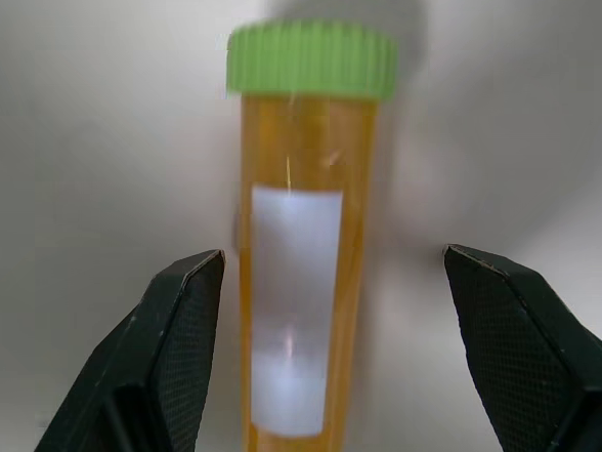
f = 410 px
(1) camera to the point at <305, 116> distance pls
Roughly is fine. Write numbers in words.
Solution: eight centimetres
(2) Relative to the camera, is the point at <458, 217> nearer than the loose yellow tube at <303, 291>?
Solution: no
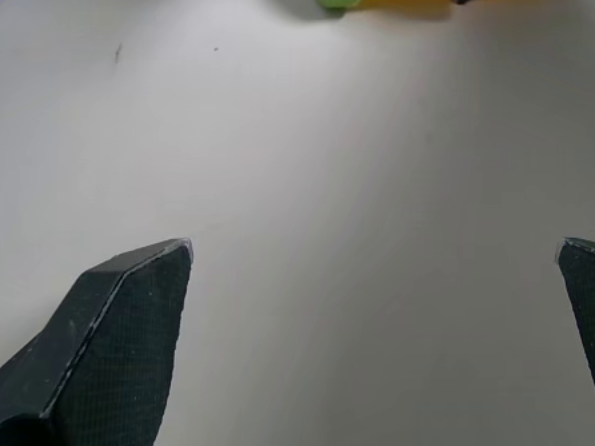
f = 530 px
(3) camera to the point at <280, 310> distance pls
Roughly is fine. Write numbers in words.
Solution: thirteen centimetres
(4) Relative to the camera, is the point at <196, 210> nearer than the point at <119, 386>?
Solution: no
